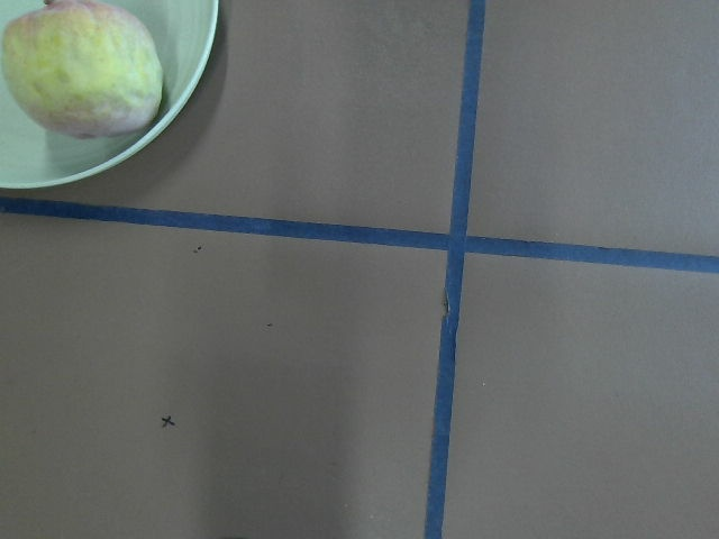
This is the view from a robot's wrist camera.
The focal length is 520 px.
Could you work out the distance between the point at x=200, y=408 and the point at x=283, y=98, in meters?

0.199

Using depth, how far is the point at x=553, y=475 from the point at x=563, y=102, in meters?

0.227

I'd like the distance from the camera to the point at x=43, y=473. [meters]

0.318

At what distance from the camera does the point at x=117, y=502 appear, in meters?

0.315

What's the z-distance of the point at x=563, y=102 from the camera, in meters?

0.322

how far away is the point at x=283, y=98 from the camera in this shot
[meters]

0.327

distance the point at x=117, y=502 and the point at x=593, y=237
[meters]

0.332

